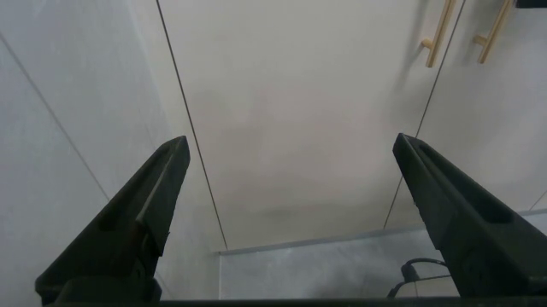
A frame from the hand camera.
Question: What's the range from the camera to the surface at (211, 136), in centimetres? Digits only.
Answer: 46.9

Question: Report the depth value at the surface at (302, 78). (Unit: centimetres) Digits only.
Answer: 41.4

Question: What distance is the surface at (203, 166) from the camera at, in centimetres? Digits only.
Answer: 50.9

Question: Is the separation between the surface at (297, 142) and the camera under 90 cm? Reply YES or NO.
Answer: YES

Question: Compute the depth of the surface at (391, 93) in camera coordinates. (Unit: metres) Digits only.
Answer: 0.451

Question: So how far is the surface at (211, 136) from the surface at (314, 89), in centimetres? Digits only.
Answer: 18.6

